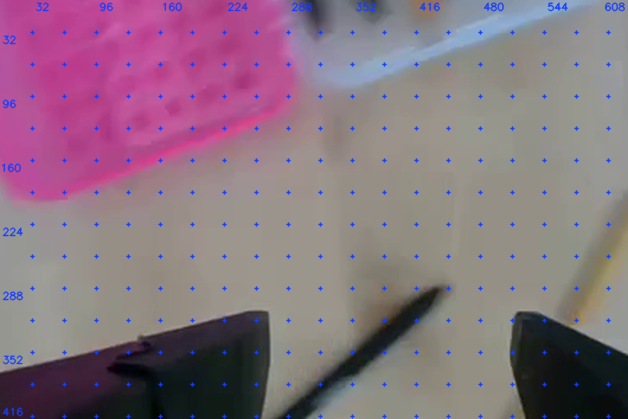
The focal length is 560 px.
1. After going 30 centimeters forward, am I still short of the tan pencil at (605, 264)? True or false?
false
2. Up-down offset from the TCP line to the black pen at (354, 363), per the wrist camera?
9.5 centimeters down
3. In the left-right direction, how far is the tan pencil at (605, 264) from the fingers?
12.6 centimeters to the right
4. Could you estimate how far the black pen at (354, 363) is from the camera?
approx. 27.5 centimeters
